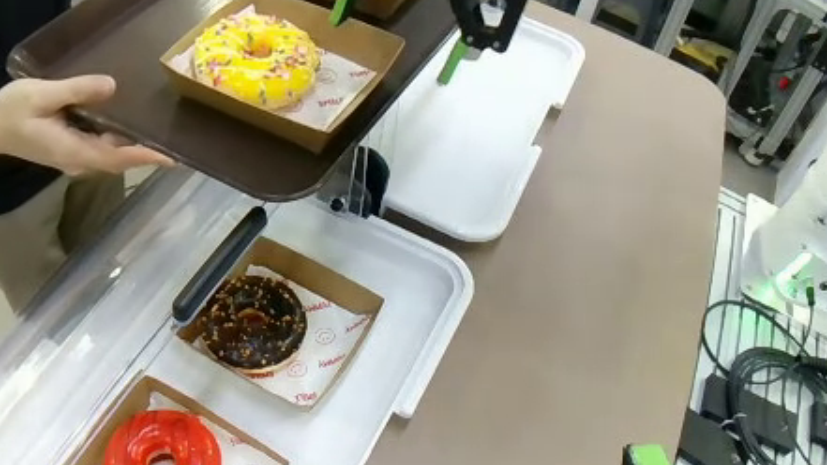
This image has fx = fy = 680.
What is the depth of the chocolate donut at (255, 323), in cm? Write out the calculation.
Actual size ~ 9.1 cm
Edges: (218, 359), (290, 287)
Apparent size = sqrt((290 - 218)**2 + (359 - 287)**2) = 102 px
Depth = focal length * actual size / apparent size = 680 * 9.1 / 102 = 60.7 cm
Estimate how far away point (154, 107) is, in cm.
46.7
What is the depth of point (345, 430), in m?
0.551
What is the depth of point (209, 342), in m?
0.558
